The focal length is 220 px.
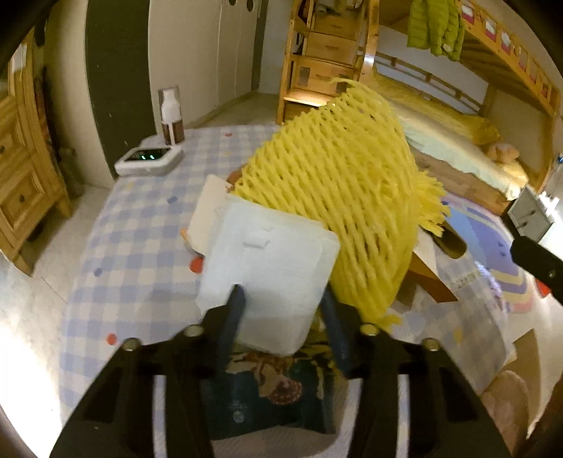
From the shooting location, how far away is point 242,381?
9.2cm

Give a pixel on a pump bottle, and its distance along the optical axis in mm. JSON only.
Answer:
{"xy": [171, 116], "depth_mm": 249}

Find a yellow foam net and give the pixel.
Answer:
[345, 218]

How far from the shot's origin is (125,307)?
0.123 metres

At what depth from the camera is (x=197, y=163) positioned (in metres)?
0.252

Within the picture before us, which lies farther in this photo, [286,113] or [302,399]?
[286,113]

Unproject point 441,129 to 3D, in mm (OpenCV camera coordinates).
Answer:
(1198, -813, 1130)

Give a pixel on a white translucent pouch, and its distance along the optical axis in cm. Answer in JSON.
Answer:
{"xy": [271, 267], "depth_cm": 9.7}

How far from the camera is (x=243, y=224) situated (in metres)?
0.100

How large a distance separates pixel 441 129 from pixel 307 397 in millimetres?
1764

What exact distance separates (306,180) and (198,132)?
29.4 cm

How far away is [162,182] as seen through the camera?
0.729 ft

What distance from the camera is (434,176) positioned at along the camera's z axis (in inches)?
44.85

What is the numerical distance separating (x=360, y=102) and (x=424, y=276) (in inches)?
4.93

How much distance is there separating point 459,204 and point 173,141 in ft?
5.244

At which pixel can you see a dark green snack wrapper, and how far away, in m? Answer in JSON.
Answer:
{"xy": [274, 398], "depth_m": 0.087}

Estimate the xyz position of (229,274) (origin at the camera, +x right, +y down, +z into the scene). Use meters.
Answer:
(-0.024, 0.017, 0.102)

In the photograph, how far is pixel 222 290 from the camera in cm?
10.2

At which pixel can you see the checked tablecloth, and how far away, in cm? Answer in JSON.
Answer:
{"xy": [133, 246], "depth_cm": 15.9}

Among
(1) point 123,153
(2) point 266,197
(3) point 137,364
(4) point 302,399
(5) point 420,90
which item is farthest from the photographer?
(5) point 420,90

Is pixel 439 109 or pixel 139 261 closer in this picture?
pixel 139 261

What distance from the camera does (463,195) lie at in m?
1.144
